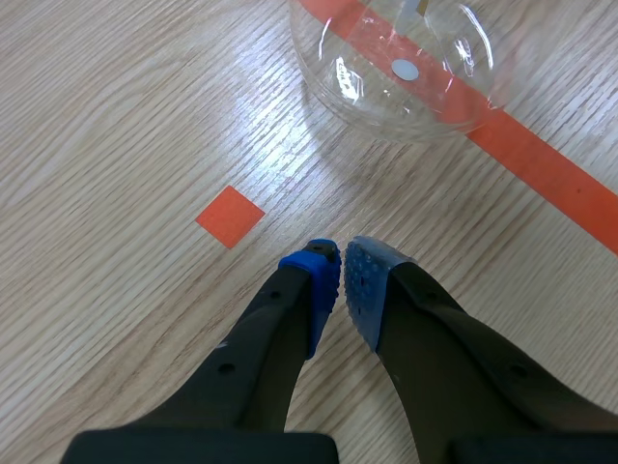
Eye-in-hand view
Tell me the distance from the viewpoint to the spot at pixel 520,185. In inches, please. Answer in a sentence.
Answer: That's 5.8 inches.
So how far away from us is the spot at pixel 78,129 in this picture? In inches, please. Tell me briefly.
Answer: Close to 6.4 inches.
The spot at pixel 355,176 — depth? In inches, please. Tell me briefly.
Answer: Roughly 6.0 inches from the viewpoint.
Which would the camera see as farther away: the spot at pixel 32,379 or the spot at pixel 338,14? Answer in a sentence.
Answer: I think the spot at pixel 338,14.
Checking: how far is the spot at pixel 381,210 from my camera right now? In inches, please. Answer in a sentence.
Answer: The depth is 5.8 inches.
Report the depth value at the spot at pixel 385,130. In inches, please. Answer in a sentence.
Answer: The depth is 6.1 inches.
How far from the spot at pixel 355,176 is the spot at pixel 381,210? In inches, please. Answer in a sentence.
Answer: That's roughly 0.7 inches.
